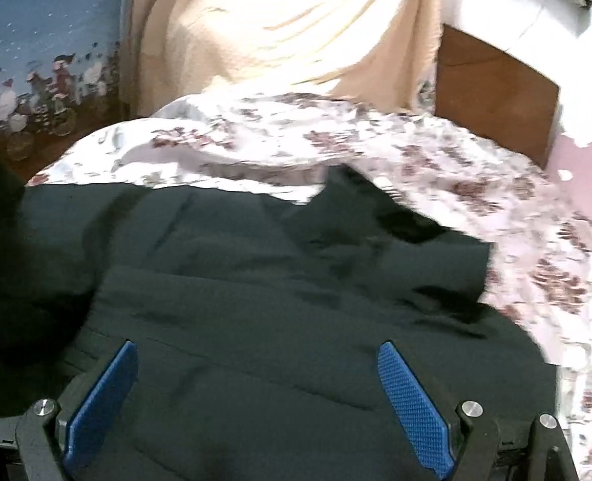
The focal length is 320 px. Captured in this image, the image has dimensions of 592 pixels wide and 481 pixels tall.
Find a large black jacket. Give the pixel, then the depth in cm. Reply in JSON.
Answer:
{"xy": [283, 298], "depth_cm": 28.0}

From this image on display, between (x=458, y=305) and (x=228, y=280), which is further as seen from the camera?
(x=458, y=305)

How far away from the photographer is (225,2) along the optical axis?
3.017 ft

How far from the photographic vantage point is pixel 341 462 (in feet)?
0.592

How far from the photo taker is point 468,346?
0.941 feet

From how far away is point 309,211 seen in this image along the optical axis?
1.151ft

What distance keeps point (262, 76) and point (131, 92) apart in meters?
0.588

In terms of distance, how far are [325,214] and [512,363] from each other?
275 millimetres

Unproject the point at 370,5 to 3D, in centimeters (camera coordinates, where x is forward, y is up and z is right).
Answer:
(96.7, 91.7, 32.4)

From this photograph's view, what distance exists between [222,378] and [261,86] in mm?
909

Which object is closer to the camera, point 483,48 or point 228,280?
point 228,280

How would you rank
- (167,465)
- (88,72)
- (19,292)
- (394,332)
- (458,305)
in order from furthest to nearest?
(88,72) > (458,305) > (394,332) > (19,292) > (167,465)

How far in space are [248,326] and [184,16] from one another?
118.3 centimetres

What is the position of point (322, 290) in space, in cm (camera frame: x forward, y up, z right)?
(30.6, -4.8, 2.6)

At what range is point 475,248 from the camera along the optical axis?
0.317 meters

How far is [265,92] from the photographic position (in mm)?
822

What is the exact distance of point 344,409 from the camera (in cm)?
21.6

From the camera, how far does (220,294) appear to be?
0.265 m
